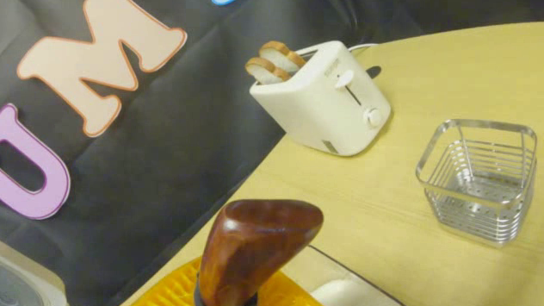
Is the spoon near <252, 242> set back farther from the camera than the white toaster near <322, 96>? Write 1 for yes and 0 for no.
=> 0
What's the distance to point <284, 288> from the camera position (cm)?
=> 10.6cm
Distance between the spoon near <252, 242> and point <449, 252> please
Use cm.
=> 25.1cm
How far is point <87, 78> from where the picture was taken (cm)?
=> 50.3cm
Estimate depth: point <449, 252>. Use cm.
=> 21.7cm
camera to point <367, 282> distance pls
Use cm.
=> 25.1cm
